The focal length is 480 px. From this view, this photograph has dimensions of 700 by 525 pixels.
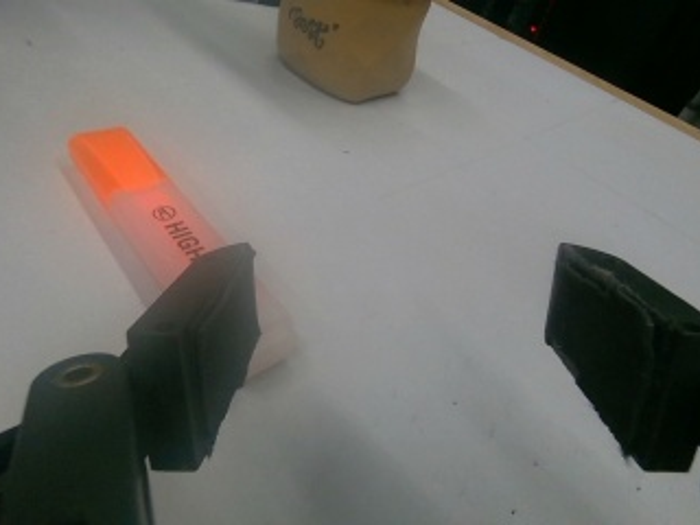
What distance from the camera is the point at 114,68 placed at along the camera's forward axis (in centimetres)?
24.6

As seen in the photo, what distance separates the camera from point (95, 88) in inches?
9.03

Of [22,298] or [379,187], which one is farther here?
[379,187]

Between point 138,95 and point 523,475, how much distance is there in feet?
0.76

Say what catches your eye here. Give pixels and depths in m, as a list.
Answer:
- orange highlighter [165,246]: 0.148 m

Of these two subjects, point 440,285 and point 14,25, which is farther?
point 14,25

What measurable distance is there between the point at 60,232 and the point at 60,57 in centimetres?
13.4

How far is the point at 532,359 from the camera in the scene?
16.3cm

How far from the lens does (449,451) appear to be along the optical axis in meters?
0.13

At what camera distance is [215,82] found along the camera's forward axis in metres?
0.26

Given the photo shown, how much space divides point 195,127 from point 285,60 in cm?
9.0

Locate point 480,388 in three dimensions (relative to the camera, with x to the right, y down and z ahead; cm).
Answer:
(4.1, 4.0, 14.9)

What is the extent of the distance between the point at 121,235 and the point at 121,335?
43 mm

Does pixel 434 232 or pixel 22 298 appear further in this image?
pixel 434 232

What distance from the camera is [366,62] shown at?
0.26 meters

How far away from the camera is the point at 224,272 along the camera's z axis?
8.6 cm

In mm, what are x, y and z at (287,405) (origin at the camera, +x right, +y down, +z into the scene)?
(-17, 40, 133)

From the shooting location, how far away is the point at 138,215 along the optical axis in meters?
0.16
